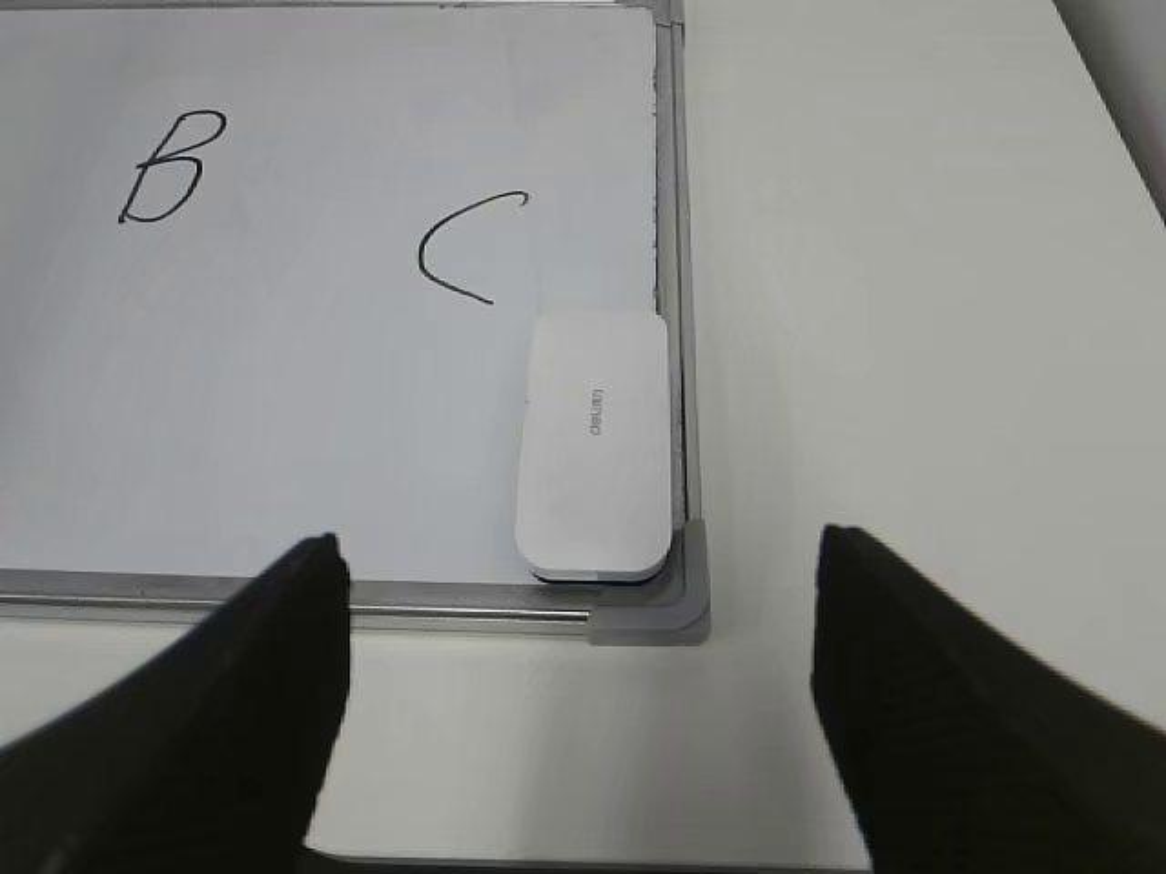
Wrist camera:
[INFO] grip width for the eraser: 6.3 centimeters
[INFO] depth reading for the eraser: 36.5 centimeters
